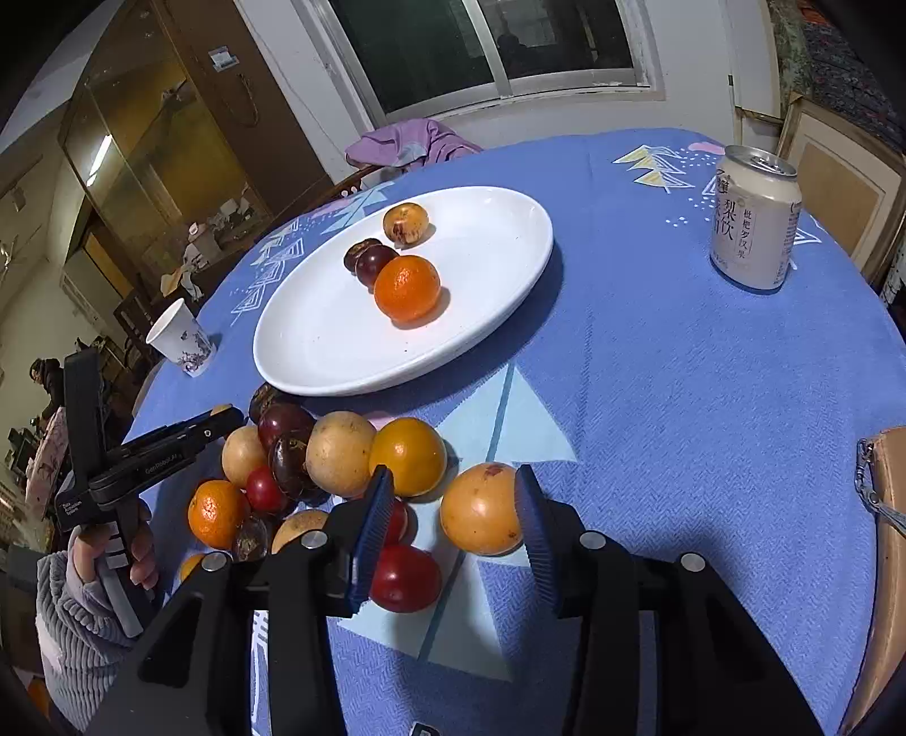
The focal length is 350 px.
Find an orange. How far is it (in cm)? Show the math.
Position in the image: (407, 445)
Opposite edges: (379, 431), (439, 482)
Size in pixels = √((439 - 379)² + (482 - 431)²) = 79 px
True size ≈ 3.6 cm
Depth = focal length · true size / size in pixels = 350 · 3.6 / 79 = 15.9 cm
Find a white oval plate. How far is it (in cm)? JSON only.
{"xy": [325, 338], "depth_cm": 26.8}
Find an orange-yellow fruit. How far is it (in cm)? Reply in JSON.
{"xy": [218, 507], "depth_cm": 16.7}
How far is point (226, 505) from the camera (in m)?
0.170
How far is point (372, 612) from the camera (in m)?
0.137
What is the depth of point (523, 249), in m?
0.245
